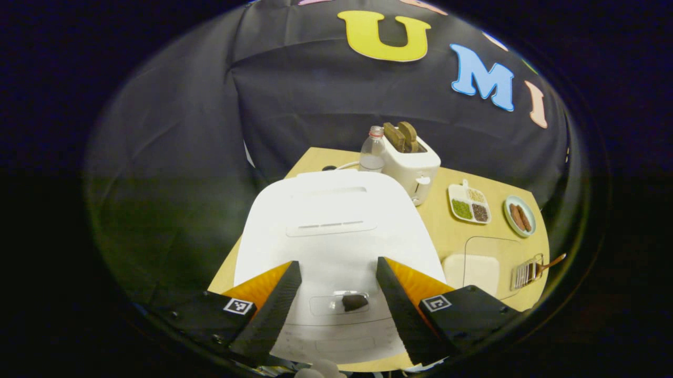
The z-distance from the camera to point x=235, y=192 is 766 mm.
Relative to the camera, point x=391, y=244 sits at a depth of 179 mm.
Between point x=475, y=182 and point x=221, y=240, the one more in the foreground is point x=475, y=182.
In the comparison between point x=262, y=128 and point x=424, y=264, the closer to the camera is point x=424, y=264.
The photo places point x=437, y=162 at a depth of 364 mm.
